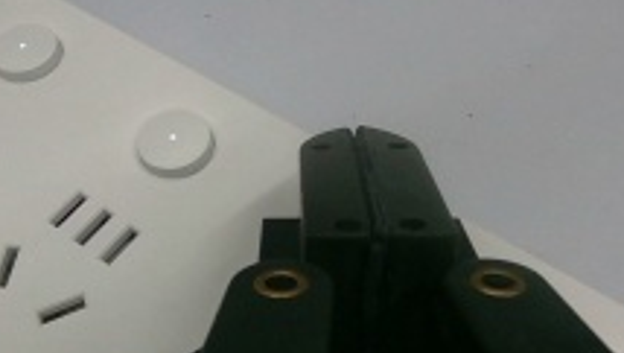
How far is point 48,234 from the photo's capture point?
110 millimetres

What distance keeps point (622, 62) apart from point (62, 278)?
0.153m

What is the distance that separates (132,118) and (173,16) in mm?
74

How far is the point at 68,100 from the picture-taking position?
0.127m

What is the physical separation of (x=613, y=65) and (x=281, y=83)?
9.1cm

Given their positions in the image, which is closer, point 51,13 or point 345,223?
point 345,223

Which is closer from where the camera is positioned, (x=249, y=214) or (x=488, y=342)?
(x=488, y=342)

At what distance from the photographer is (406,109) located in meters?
0.167

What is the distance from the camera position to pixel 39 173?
4.61 inches

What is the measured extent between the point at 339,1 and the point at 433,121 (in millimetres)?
51

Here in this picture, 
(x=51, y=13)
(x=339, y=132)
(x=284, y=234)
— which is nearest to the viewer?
(x=284, y=234)

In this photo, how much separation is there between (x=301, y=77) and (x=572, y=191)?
0.075 m

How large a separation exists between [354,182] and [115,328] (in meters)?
0.045

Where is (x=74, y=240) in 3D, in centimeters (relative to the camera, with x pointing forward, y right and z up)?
(10.9, -4.1, -1.1)

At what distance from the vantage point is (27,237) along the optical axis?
0.109 meters

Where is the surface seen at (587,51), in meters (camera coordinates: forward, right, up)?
(0.178, 0.077, 0.035)

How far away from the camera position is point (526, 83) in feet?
0.565

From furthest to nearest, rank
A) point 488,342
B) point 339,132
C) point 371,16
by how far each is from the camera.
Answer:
1. point 371,16
2. point 339,132
3. point 488,342

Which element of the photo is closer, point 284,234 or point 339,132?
point 284,234

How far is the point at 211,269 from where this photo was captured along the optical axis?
4.15 inches

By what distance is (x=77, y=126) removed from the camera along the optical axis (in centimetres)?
12.3

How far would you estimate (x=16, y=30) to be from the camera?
136 millimetres

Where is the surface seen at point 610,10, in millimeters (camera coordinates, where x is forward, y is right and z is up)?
(188, 87, 48)
